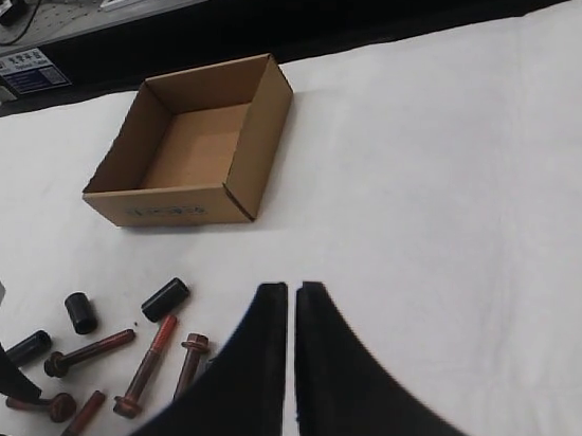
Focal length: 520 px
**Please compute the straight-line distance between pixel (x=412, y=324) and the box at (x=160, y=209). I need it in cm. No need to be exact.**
Roughly 23 centimeters.

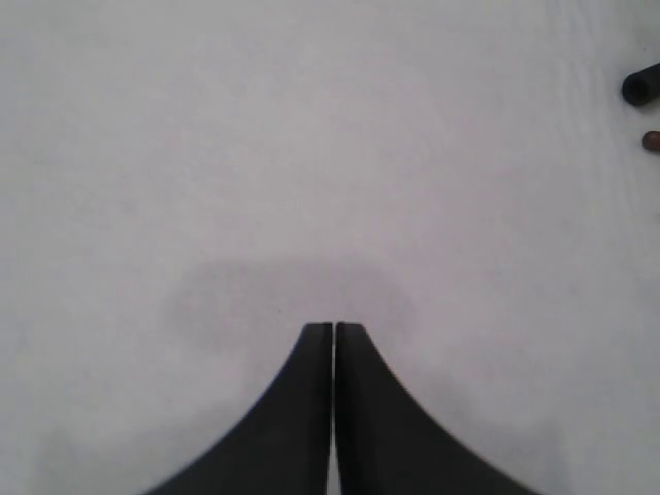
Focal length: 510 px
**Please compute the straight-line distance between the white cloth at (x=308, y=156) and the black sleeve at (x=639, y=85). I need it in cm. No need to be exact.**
Roughly 18 centimeters.

